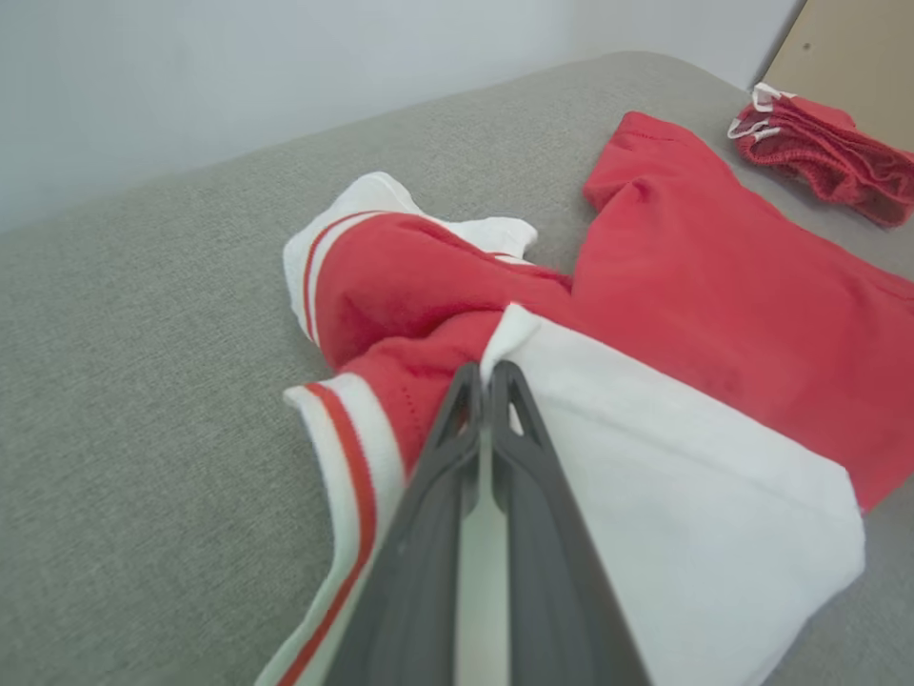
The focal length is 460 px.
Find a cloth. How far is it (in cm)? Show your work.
Position in the image: (795, 134)
Edge pixels: (819, 197), (854, 124)
Apparent size = sqrt((854 - 819)^2 + (197 - 124)^2) = 81 px
Physical size ≈ 5.3 cm
Depth = focal length * physical size / apparent size = 460 * 5.3 / 81 = 30.1 cm
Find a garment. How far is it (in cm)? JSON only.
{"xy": [837, 363], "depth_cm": 23.1}
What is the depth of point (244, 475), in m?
0.153
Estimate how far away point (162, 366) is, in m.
0.172
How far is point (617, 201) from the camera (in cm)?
24.8
